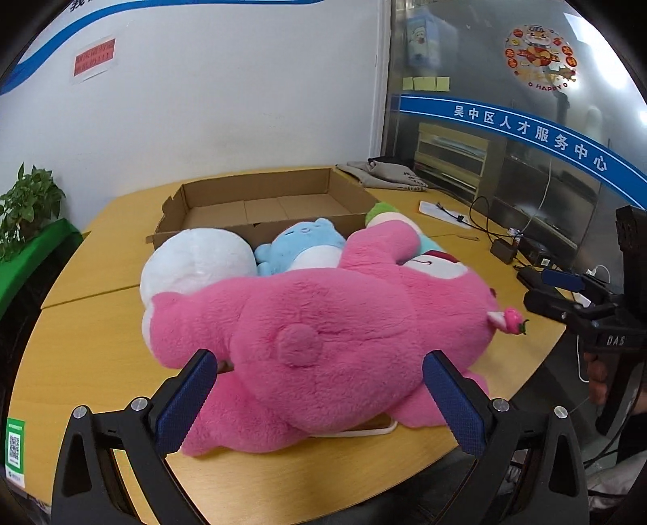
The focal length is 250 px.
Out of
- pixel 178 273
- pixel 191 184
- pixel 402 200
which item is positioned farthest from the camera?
pixel 402 200

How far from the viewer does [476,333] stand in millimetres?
196

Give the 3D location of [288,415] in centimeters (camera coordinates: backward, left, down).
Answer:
(-16.1, 2.4, 10.0)

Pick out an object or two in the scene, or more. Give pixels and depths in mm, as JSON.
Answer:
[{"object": "white plush", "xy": [198, 259], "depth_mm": 257}, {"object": "blue plush", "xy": [303, 246], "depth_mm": 327}, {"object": "empty open cardboard box", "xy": [263, 202], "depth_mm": 666}, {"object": "big pink plush bear", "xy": [332, 339], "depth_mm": 170}]

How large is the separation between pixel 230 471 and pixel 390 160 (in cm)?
126.9

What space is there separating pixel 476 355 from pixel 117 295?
56.8 centimetres

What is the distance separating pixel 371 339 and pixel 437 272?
0.105 metres

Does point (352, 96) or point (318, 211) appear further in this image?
point (352, 96)

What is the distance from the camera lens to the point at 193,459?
0.183m

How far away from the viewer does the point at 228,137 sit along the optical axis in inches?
36.65

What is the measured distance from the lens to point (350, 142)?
3.780ft

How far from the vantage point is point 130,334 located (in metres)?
0.297

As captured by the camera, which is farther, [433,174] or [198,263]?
[433,174]

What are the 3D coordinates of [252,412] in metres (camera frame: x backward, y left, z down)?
(-0.171, 0.054, 0.106)

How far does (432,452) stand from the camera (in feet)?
0.658

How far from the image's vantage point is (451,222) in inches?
27.14

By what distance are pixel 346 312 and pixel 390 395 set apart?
7.9 centimetres

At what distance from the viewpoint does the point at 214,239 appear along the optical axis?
0.285 m
